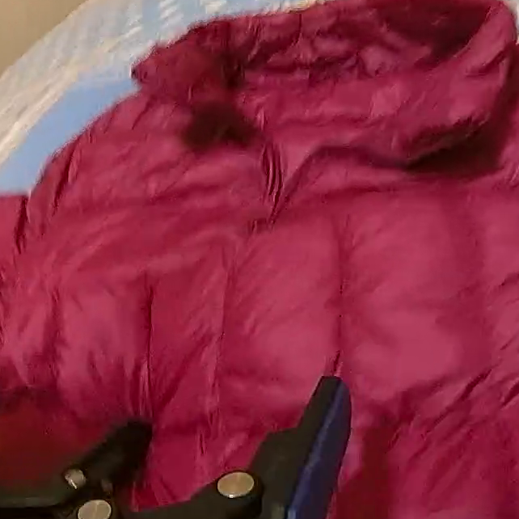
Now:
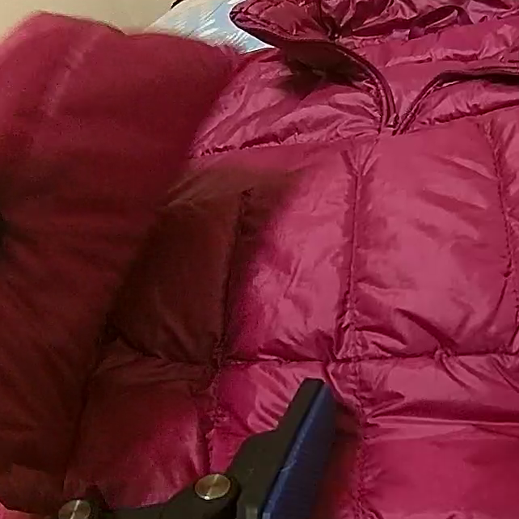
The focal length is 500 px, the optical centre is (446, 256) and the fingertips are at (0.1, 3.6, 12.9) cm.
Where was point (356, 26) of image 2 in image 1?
[260, 62]
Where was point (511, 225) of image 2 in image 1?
[346, 326]
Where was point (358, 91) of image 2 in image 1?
[249, 154]
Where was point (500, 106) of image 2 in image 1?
[369, 189]
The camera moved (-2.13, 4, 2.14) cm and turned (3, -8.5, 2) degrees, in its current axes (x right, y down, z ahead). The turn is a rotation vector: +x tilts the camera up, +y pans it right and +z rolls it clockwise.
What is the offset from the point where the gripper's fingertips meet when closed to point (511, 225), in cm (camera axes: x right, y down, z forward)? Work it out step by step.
Same point in image 1: (346, 326)
Lens distortion: small
Corrected for the turn = (346, 326) rotated by (-3, 8.5, -2) degrees = (424, 354)
Shift in y = 354 - 225 = 129 px
Pixels from centre = 354 - 256 = 98 px
Depth = (focal length · move down - pixels from centre · move ahead) / shift = (500 · 4 - 98 · 2.14) / 129 = (2000 - 209.72) / 129 = 1790.28 / 129 = 13.9 cm
Right of the camera = (x - centre x) · depth / focal length = (511 - 446) · 13.9 / 500 = 1.8 cm
Down from the camera = (y - centre y) · depth / focal length = (225 - 256) · 13.9 / 500 = -0.9 cm
From the fingertips = (right, down, depth) - fingertips = (1.8, -0.9, 13.9) - (0.1, 3.6, 12.9) = (1.7, -4.5, 1.0) cm
Would closing now pinch that exact spot? no
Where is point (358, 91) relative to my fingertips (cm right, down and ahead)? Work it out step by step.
Same point in image 1: (249, 154)
Lens distortion: large, but it mostly cancels out here
Corrected for the turn = (249, 154) rotated by (-3, 8.5, -2) degrees = (329, 190)
Shift in y = 190 - 91 = 99 px
Pixels from centre = 190 - 256 = -66 px
Depth = (focal length · move down - pixels from centre · move ahead) / shift = (500 · 4 - (-66) · 2.14) / 99 = (2000 - (-141.24)) / 99 = 2141.24 / 99 = 21.6 cm
Right of the camera ≈ -4.0 cm
Down from the camera ≈ -7.5 cm
From the fingertips = (right, down, depth) - fingertips = (-4.0, -7.5, 21.6) - (0.1, 3.6, 12.9) = (-4.1, -11.1, 8.7) cm
Would closing now pinch that exact spot? no
